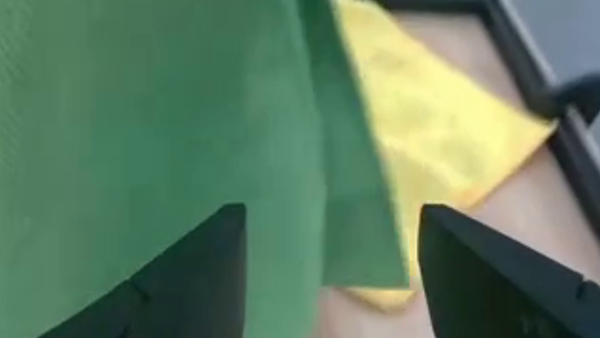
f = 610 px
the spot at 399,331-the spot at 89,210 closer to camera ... the spot at 89,210
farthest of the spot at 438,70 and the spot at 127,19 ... the spot at 438,70
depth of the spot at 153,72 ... 12.9 cm
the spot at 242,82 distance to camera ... 13.2 cm
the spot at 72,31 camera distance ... 12.3 cm
